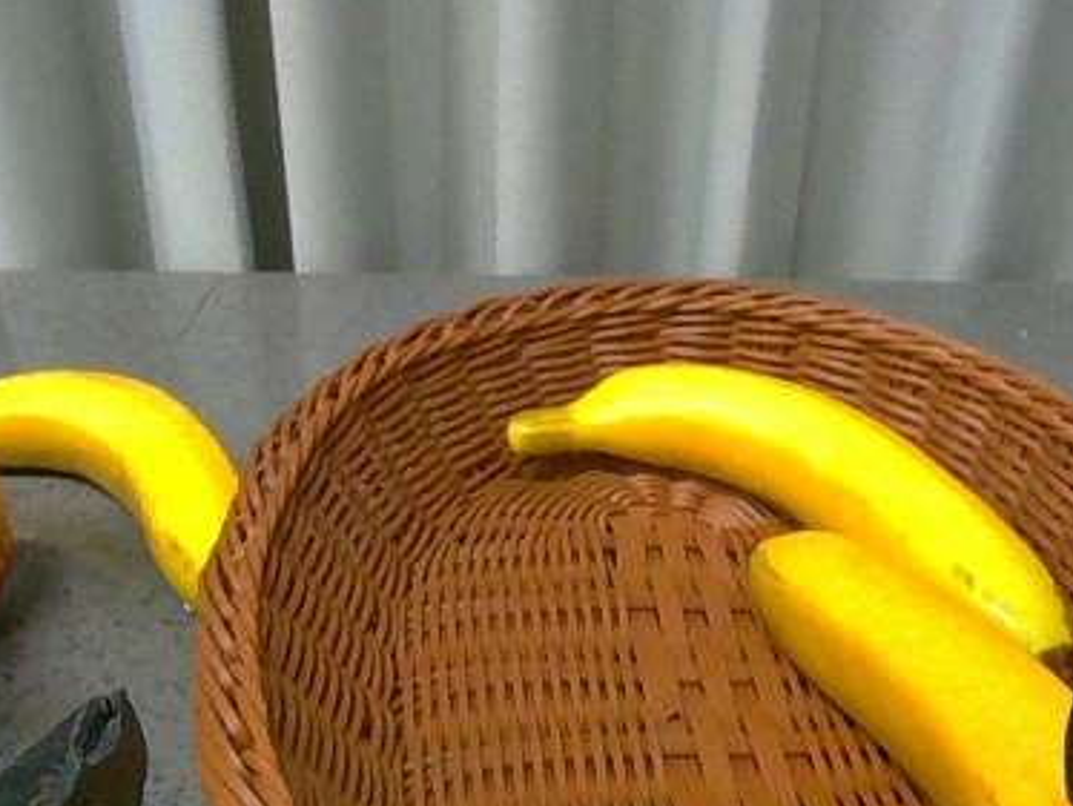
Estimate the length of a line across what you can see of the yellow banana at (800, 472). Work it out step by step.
Real size ≈ 16.0 cm
Edge pixels: (590, 391), (1042, 566)
Apparent size = √((1042 − 590)² + (566 − 391)²) = 485 px
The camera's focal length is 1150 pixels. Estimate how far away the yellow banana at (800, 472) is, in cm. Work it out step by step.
Depth = focal length × real size / apparent size = 1150 × 16.0 / 485 = 37.9 cm
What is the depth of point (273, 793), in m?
0.215
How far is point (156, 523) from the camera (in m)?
0.373
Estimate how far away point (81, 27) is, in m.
0.623
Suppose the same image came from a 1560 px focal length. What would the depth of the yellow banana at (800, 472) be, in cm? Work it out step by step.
Depth = focal length × real size / apparent size = 1560 × 16.0 / 485 = 51.5 cm
